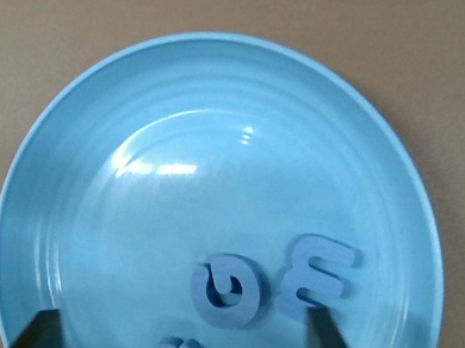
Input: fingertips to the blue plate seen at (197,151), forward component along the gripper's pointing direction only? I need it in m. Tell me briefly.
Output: Close to 0.062 meters.
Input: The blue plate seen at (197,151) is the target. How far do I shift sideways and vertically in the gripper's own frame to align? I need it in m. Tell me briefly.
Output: Move 0.003 meters right and 0.052 meters up.
